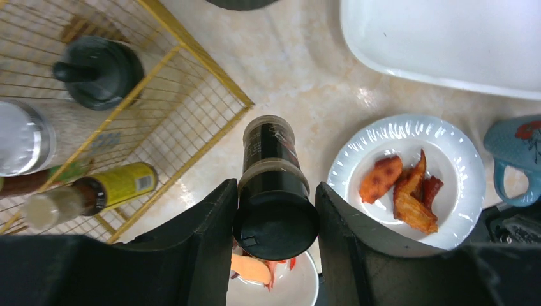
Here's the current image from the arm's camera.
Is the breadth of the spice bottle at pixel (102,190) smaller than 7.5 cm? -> Yes
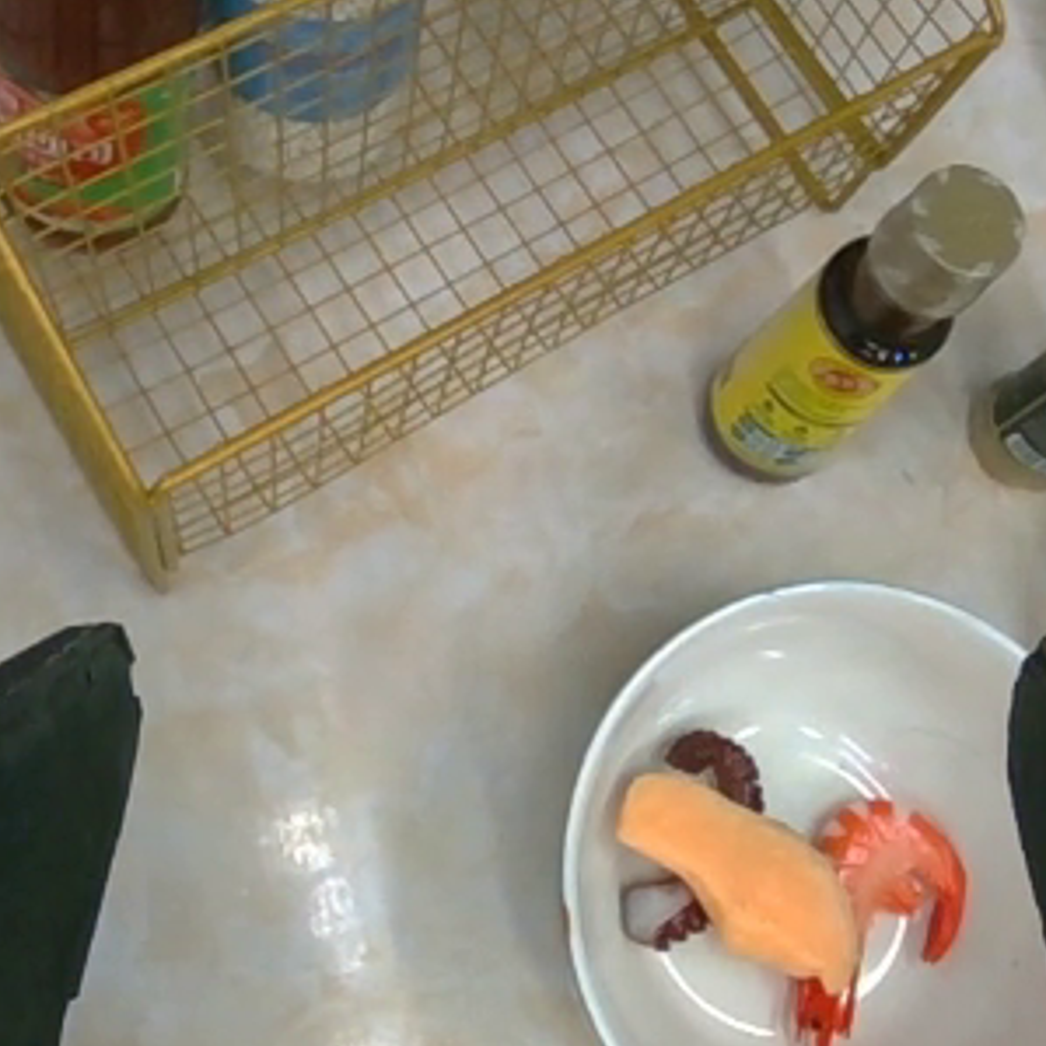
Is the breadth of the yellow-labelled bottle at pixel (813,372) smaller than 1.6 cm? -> No
